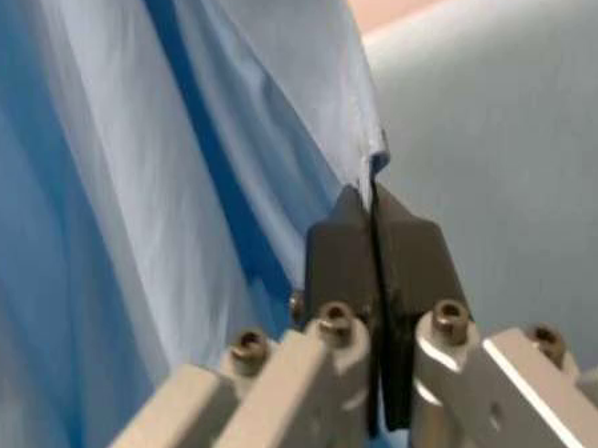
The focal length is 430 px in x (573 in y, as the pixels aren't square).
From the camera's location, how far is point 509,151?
470 millimetres

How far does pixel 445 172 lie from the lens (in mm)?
516

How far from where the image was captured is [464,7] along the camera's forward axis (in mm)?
483

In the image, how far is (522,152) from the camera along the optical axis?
0.463 meters

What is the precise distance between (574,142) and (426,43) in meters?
0.180

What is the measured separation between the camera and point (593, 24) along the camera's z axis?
0.400 m

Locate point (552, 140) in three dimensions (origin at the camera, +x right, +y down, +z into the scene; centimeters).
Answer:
(27.0, -6.6, 44.3)

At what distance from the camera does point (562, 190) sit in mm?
451

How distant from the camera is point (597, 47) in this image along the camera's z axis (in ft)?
1.315

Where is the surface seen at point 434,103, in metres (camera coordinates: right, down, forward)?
(0.160, -0.107, 0.500)

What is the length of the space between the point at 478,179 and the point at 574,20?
6.08 inches

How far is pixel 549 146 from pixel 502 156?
48 millimetres

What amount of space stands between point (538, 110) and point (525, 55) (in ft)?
0.149

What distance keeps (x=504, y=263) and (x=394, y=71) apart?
0.217 m

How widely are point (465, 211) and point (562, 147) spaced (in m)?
0.118

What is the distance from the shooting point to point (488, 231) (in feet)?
1.657

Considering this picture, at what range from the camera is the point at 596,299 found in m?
0.465

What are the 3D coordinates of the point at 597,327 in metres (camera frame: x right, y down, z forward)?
(0.340, 0.088, 0.471)
